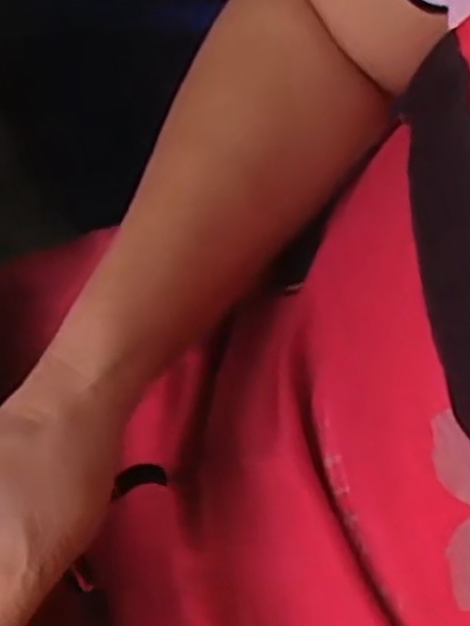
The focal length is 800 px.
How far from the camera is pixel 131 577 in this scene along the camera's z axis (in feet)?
1.28

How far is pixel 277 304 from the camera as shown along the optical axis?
36.0 centimetres

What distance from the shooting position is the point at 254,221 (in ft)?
1.06

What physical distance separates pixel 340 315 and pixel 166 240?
7.1 centimetres

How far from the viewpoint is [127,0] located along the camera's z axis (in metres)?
0.75

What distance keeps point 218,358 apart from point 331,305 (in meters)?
0.08

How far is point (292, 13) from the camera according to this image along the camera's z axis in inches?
13.92

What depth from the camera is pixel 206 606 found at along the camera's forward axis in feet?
1.16

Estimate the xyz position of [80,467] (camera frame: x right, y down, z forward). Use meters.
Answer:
(-0.052, 0.052, 0.265)

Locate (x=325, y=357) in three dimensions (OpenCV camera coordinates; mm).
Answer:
(34, 18, 314)

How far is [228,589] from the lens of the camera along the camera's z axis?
1.101 feet

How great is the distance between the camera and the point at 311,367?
32.0 cm

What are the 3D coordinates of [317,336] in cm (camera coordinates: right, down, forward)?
(3.2, 1.0, 32.5)

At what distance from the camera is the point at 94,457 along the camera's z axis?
270mm

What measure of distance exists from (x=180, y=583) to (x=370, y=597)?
11.5 centimetres

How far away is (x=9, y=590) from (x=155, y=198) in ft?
0.51

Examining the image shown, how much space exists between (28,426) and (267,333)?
12.7 cm
